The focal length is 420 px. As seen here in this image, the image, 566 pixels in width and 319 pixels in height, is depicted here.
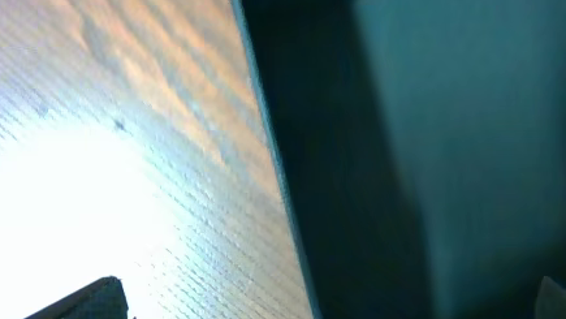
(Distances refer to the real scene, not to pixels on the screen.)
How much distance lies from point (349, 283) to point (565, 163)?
127mm

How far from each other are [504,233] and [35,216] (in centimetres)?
23.0

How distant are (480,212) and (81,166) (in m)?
0.198

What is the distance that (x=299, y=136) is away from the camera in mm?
208

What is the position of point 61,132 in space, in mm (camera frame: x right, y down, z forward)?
(-106, -13, 214)

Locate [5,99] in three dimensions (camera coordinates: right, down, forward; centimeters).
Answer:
(-13.3, -2.9, 21.6)

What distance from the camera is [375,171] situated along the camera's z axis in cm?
20.7

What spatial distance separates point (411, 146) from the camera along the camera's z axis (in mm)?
207

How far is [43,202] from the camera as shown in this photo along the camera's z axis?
21.3 centimetres

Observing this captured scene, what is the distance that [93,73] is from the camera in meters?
0.215

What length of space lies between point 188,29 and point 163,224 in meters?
0.096

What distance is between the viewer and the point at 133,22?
215 mm

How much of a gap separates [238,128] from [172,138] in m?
0.032

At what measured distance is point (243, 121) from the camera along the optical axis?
0.211 metres

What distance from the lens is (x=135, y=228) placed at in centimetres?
21.1

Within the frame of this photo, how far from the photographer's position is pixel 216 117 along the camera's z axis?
211 mm

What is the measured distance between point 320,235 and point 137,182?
9.2cm

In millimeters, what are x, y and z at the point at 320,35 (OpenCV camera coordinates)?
(19, -62, 210)
